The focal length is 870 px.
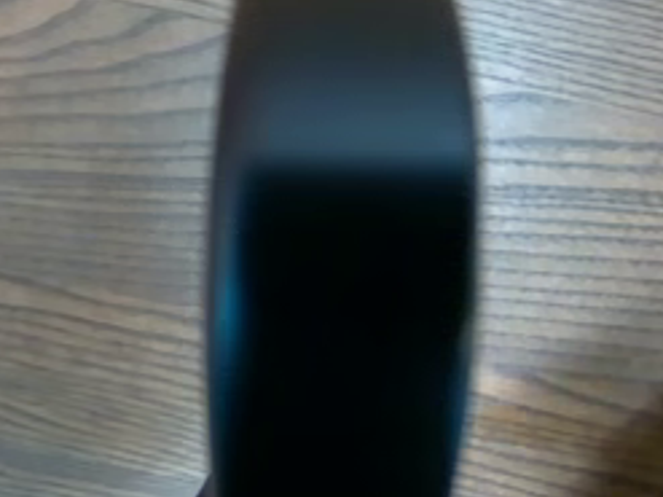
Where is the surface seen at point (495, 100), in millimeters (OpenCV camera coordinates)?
(70, -64, 380)

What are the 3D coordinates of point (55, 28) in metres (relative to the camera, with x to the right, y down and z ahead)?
(-0.115, -0.092, 0.352)

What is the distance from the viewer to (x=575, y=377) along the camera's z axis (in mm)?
394

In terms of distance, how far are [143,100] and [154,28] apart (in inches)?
1.21

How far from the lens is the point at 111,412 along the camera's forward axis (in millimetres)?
367

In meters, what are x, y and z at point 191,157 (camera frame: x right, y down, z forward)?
(-0.059, -0.039, 0.364)

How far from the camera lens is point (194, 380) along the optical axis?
371 millimetres

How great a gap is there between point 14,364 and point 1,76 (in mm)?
120

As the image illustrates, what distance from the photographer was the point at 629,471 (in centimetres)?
40.1

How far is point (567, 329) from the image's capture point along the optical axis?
39.2 centimetres

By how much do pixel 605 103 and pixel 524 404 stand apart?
0.14m

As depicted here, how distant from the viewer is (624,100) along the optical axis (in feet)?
1.27

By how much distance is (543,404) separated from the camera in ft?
1.29

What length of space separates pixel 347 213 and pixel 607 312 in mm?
375

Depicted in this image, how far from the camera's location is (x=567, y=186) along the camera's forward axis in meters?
0.39

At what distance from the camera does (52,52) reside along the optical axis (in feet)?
1.16
